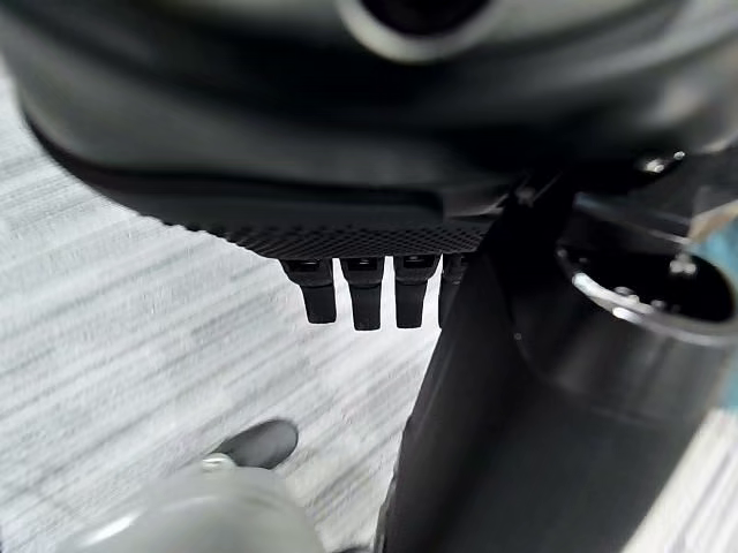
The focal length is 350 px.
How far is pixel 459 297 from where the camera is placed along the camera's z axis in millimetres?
66

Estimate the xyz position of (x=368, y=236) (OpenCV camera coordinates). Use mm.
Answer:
(-4, -12, 80)

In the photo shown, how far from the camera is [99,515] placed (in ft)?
1.551

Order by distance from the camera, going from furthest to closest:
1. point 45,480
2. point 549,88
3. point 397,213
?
point 45,480
point 397,213
point 549,88

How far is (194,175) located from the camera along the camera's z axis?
6.0 cm

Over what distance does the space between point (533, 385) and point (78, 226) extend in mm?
698

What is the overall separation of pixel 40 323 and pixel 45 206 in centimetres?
17.9

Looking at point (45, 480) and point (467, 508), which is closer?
point (467, 508)

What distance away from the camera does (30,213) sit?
20.54 inches

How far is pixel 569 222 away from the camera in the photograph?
0.173 feet

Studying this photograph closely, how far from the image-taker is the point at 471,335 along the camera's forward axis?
61 millimetres

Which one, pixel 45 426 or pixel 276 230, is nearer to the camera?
pixel 276 230

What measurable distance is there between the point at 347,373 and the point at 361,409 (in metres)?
0.064

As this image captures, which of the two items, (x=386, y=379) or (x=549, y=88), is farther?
(x=386, y=379)

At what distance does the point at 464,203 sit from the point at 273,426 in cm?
55.2

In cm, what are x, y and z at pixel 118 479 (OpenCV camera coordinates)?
(-37.1, 26.3, 48.3)

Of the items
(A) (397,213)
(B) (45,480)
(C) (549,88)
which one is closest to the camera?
(C) (549,88)

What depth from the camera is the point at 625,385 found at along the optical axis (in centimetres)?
4.6

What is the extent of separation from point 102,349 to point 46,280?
131mm

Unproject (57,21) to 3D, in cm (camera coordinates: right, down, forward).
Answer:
(-4.0, -3.2, 4.1)

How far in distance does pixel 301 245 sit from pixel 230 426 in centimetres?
53.6

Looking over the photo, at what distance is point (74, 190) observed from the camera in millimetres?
542

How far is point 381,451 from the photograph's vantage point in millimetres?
584
